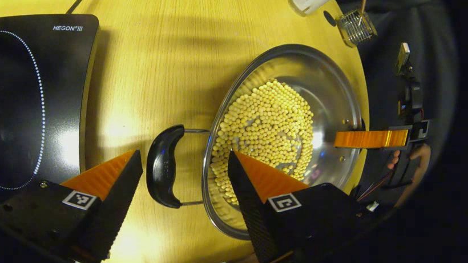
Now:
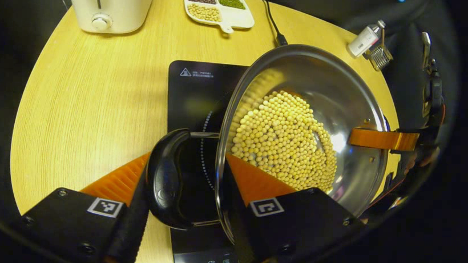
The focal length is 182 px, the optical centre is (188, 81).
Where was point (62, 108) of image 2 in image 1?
hidden
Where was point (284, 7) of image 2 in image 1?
out of view
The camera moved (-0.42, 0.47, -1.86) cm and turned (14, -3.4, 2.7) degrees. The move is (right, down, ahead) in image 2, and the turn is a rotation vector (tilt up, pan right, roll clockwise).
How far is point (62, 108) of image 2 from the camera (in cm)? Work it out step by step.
Match in image 1: hidden, so can't triangulate
Depth by eye ≈ 19.8 cm
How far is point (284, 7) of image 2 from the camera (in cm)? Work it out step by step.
Match in image 1: out of view, so can't triangulate
Depth by eye ≈ 43.5 cm
